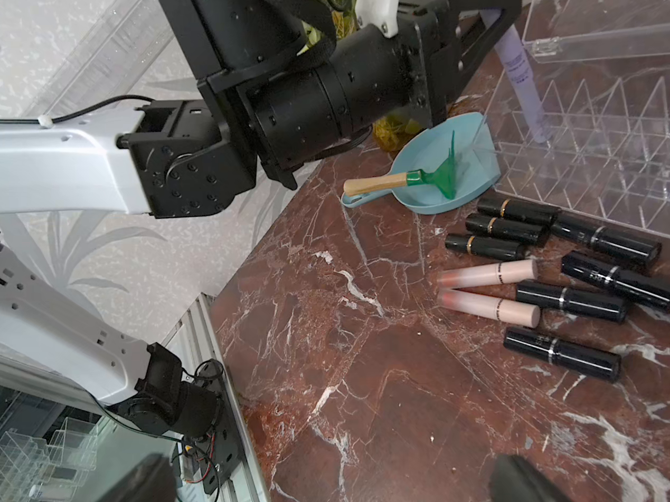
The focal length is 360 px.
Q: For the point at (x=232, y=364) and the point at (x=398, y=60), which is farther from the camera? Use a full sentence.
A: Between the point at (x=232, y=364) and the point at (x=398, y=60), the more distant from the lens is the point at (x=232, y=364).
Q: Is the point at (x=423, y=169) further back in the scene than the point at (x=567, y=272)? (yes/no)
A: Yes
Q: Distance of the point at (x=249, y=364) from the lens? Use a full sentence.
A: The estimated depth of the point at (x=249, y=364) from the camera is 54.3 cm.
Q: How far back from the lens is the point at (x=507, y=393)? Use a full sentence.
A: The photo places the point at (x=507, y=393) at a depth of 29.5 cm.
